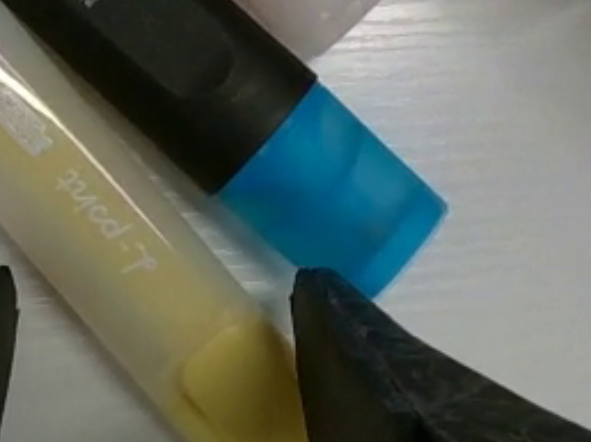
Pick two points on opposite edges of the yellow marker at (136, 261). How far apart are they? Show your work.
True size ≈ 2.4 cm
Edge pixels: (76, 313), (184, 220)
Size in pixels = sqrt((184 - 76)^2 + (313 - 220)^2) = 143 px
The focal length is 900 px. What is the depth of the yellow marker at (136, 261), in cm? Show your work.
Depth = focal length * true size / size in pixels = 900 * 2.4 / 143 = 15.1 cm
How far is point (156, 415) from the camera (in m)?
0.155
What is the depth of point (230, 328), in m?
0.143
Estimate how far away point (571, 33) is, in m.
0.172
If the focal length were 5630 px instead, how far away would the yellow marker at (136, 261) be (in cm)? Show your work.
Depth = focal length * true size / size in pixels = 5630 * 2.4 / 143 = 94.5 cm
